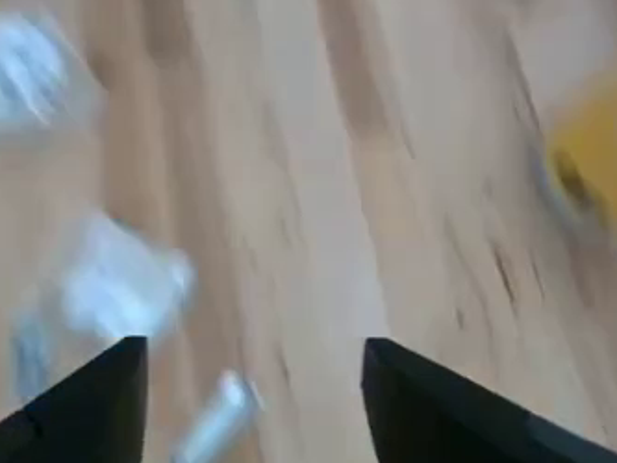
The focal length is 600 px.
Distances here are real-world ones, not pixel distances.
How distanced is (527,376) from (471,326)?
0.044 m

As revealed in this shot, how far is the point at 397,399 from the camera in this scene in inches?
3.64

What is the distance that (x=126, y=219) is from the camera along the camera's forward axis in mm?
399

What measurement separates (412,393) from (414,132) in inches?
14.51

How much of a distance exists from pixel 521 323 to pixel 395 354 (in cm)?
33.6

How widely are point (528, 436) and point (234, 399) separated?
1.054 feet

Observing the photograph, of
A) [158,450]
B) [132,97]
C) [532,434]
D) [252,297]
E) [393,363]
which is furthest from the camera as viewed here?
[132,97]

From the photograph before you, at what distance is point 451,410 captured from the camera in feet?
0.261

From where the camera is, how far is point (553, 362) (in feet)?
1.333

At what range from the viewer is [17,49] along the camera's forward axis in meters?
0.397

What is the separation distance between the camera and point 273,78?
44.0 centimetres

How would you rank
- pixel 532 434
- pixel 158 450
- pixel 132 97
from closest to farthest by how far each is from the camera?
pixel 532 434
pixel 158 450
pixel 132 97

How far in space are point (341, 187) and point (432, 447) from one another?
345mm

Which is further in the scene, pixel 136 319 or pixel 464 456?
pixel 136 319

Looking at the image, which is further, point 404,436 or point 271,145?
point 271,145

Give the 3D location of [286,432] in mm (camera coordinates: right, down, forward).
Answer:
(-15, 125, 374)

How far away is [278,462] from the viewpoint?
368mm

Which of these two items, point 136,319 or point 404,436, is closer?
point 404,436

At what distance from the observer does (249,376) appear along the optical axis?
1.247 feet

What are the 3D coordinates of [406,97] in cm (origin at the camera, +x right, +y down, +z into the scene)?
(6.6, -9.4, 44.7)

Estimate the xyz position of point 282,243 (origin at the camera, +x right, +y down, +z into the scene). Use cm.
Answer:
(-1.9, 0.8, 40.7)

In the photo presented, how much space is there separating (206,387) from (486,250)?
0.669 feet

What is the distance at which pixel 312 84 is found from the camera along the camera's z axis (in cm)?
44.2
